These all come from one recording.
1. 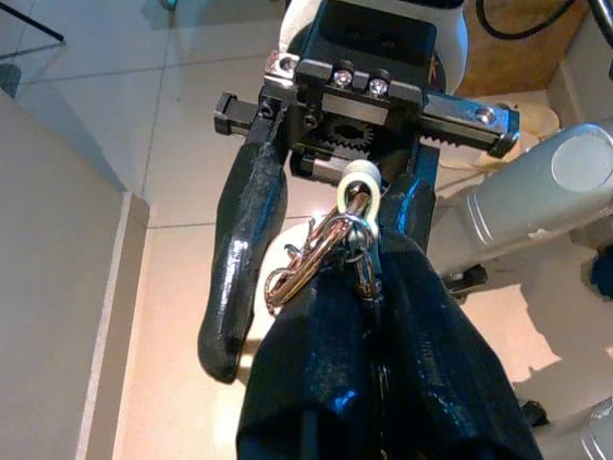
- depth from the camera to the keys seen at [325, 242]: 0.08 m
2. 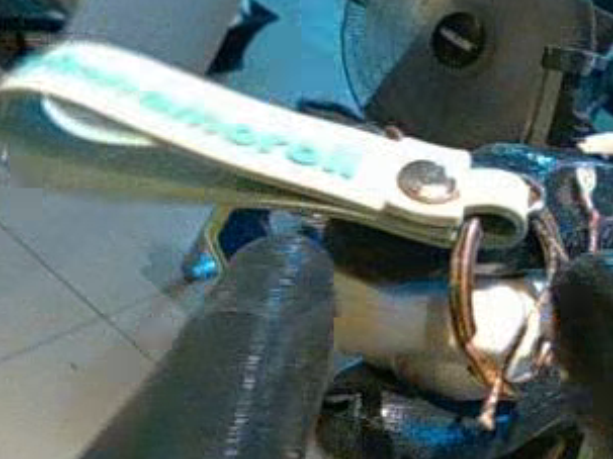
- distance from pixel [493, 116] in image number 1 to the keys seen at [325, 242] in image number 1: 0.08 m
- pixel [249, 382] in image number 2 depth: 0.07 m
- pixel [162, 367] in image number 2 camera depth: 0.07 m
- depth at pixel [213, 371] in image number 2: 0.07 m
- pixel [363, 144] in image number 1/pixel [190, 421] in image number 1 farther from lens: pixel [190, 421] in image number 1
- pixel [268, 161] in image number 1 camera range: 0.13 m
